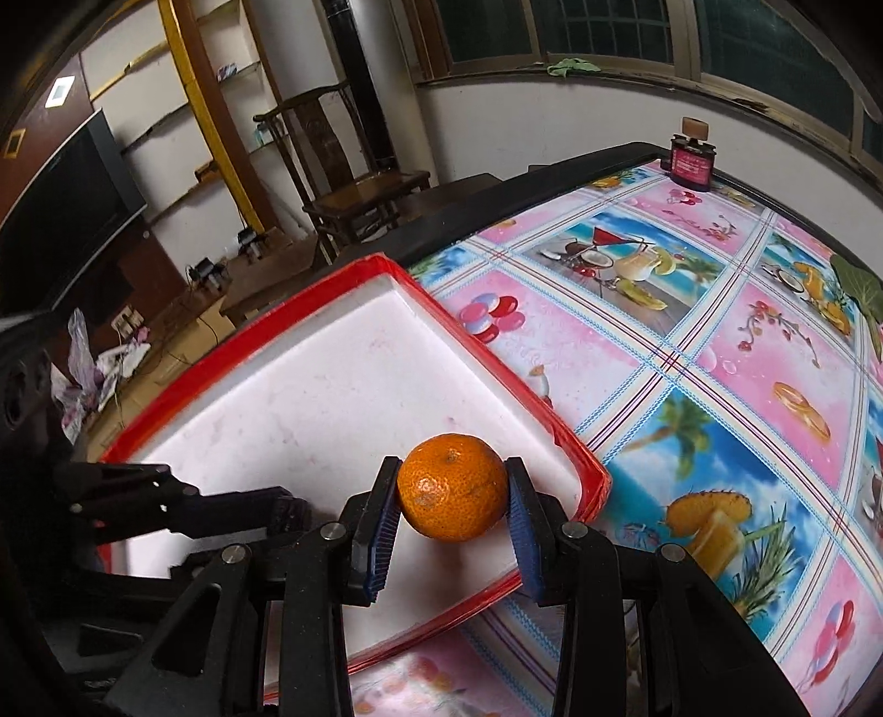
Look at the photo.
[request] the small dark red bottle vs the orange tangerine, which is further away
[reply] small dark red bottle
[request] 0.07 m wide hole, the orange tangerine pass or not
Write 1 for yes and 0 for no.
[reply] 1
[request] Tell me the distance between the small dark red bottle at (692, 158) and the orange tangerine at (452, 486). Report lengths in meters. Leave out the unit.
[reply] 0.426
